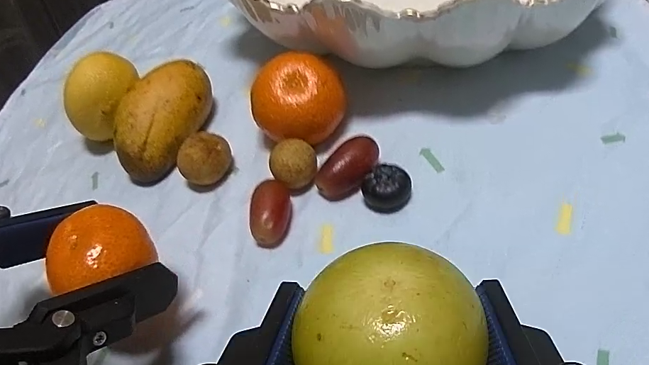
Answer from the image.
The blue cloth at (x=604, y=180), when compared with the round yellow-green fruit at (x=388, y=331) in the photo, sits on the right.
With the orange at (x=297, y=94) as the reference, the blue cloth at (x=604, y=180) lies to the right in the picture.
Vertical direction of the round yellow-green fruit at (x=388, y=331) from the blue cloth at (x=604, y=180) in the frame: down
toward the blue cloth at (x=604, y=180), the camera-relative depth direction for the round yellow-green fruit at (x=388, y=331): farther
